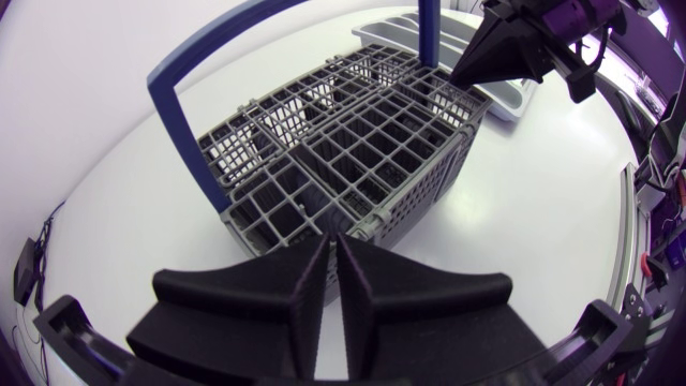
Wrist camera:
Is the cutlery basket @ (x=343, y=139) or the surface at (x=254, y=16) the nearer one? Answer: The surface at (x=254, y=16)
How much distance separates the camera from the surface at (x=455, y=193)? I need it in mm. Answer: 255 mm
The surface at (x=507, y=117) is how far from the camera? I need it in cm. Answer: 28.8 cm
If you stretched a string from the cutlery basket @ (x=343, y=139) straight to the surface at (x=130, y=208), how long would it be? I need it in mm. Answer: 377 mm
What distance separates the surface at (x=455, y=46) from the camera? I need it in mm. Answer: 463 mm
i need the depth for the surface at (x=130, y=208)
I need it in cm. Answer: 29.8 cm
